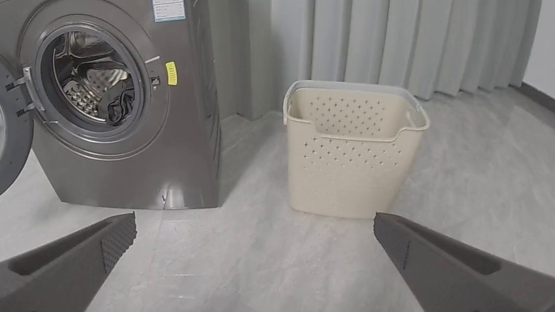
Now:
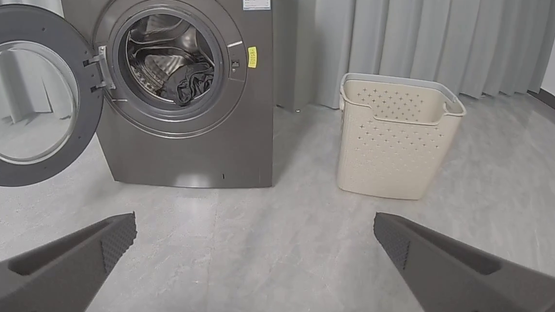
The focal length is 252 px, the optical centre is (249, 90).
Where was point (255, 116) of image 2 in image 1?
[184, 136]
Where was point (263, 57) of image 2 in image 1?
[183, 73]
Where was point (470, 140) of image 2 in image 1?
[445, 144]
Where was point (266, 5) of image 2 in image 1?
[180, 14]
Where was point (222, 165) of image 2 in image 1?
[162, 185]
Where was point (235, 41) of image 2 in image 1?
[153, 57]
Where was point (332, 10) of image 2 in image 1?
[287, 11]
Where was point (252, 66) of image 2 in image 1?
[172, 83]
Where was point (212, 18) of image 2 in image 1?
[126, 33]
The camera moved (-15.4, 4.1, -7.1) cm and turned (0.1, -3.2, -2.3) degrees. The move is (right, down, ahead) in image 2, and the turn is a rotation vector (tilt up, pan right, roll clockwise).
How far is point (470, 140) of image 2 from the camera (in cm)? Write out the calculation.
Same point in image 1: (445, 144)
Lens distortion: too large to triangulate
Depth by eye ~ 98.3 cm
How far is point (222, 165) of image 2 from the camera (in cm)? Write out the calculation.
Same point in image 1: (162, 185)
Lens distortion: too large to triangulate
Depth by eye ~ 79.6 cm
